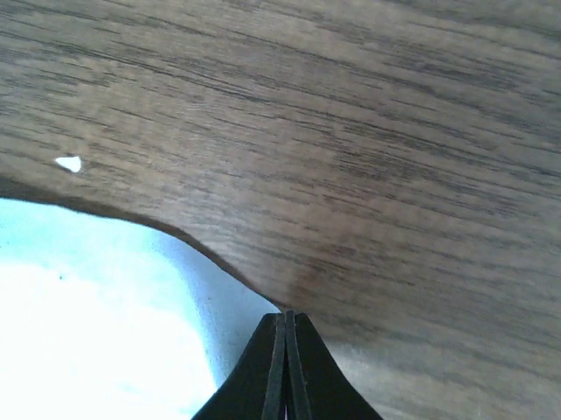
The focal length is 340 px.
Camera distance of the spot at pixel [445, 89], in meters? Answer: 0.086m
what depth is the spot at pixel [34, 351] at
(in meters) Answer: 0.117m
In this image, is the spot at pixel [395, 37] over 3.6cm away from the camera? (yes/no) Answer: yes
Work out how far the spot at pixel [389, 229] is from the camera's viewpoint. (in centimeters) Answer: 9.5cm
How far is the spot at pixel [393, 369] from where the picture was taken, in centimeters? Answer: 10.3cm
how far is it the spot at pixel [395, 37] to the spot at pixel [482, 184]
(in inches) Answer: 1.7in
